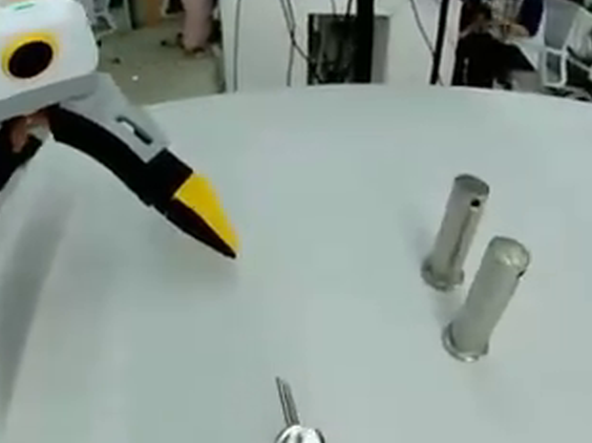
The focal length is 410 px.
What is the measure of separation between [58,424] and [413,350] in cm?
17.8

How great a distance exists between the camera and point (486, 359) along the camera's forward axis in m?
0.182

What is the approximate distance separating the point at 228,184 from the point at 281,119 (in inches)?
4.96

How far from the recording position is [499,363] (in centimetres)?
18.0

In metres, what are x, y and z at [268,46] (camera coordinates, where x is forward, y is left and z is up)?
(1.826, 0.122, 0.843)

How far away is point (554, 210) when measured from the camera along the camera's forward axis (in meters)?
0.290

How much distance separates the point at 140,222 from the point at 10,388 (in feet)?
0.470

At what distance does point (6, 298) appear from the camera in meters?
0.212

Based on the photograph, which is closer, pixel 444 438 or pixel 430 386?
pixel 444 438

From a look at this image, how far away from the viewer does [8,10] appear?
0.413 feet

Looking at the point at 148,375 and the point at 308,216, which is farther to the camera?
the point at 308,216

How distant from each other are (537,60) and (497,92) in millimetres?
1945

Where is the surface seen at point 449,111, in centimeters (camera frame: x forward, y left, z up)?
(43.5, -17.6, 13.0)

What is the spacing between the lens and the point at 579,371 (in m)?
0.172

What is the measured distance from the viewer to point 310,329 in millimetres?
199

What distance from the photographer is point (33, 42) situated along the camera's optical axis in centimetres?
13.7

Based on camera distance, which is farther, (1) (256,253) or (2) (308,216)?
(2) (308,216)
